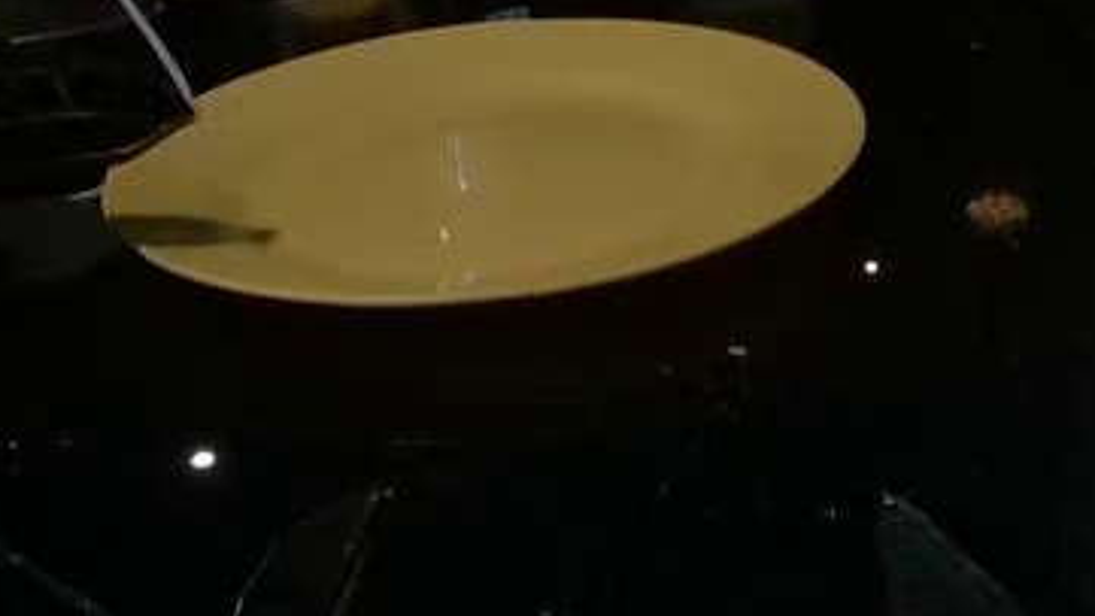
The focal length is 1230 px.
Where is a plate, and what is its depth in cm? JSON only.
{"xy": [429, 135], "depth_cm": 38.7}
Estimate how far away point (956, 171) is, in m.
0.337
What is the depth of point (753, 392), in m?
0.251
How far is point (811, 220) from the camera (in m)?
0.316
